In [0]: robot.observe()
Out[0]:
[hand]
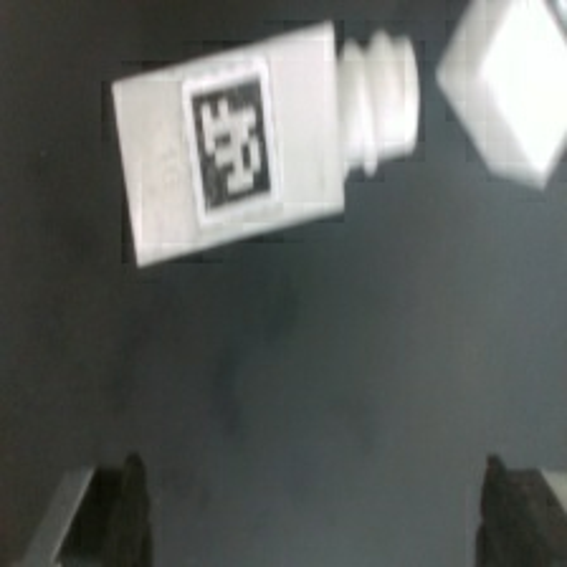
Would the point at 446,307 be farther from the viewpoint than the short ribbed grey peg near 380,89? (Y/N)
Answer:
Y
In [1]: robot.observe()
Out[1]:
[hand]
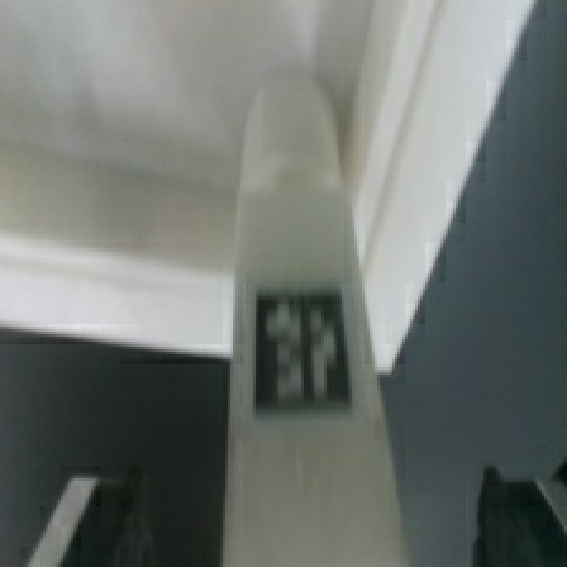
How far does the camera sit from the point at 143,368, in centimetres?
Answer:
21.1 cm
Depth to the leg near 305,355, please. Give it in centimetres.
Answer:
8.0 cm
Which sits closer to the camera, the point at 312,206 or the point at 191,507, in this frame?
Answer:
the point at 312,206
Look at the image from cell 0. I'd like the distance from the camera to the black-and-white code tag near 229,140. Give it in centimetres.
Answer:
11.7 cm
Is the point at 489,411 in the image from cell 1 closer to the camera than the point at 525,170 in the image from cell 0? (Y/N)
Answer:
N
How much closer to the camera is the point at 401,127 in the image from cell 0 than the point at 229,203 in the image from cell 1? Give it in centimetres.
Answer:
3.1 cm
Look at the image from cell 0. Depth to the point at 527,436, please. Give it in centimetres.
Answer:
16.7 cm
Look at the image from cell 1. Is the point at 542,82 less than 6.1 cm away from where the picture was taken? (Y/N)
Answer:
N
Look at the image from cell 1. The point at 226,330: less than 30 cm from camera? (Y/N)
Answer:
Y
